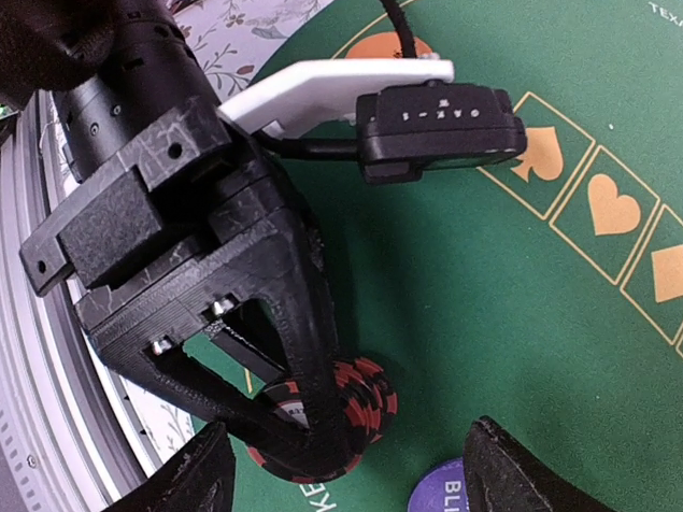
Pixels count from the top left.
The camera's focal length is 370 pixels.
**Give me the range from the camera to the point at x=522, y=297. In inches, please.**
5.5 in.

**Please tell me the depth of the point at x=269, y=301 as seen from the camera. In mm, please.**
83 mm.

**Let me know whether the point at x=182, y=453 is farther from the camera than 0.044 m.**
Yes.

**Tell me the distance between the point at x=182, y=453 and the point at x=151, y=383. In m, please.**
0.022 m.

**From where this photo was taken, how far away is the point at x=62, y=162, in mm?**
214 mm.

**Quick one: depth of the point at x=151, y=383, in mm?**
86 mm.

